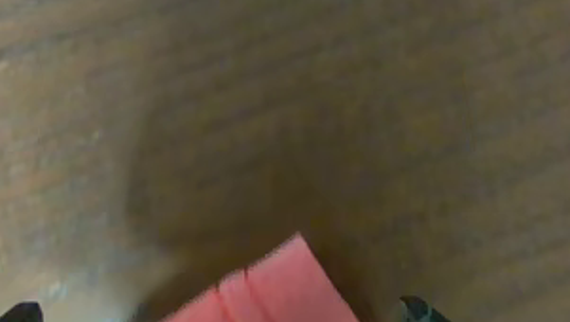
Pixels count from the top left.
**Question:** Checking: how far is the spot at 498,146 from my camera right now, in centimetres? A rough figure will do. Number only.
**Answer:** 12

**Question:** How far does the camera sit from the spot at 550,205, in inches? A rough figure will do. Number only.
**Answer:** 5

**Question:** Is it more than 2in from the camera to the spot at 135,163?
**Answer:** yes

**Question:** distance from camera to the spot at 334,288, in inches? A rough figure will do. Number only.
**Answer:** 5

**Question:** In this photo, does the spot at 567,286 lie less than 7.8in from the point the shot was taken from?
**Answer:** yes

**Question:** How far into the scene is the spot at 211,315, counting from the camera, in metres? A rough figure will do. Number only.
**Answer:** 0.12

